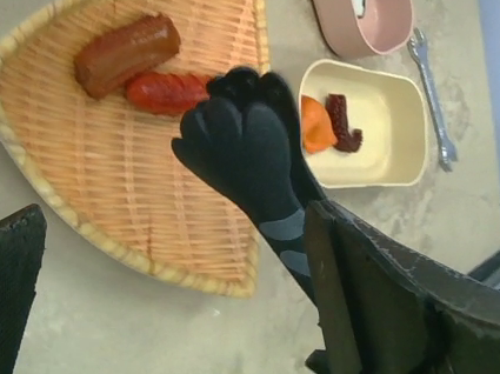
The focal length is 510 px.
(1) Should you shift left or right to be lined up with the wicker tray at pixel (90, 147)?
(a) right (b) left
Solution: b
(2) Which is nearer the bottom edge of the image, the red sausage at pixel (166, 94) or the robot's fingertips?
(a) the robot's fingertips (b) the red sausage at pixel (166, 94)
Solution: a
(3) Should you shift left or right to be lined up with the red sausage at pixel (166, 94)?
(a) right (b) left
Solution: b
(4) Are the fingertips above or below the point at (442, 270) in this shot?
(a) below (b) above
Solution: b
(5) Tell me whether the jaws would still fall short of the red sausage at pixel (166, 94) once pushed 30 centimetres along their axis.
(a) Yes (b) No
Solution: b
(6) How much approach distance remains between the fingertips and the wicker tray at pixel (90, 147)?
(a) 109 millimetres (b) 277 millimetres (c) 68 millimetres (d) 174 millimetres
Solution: a
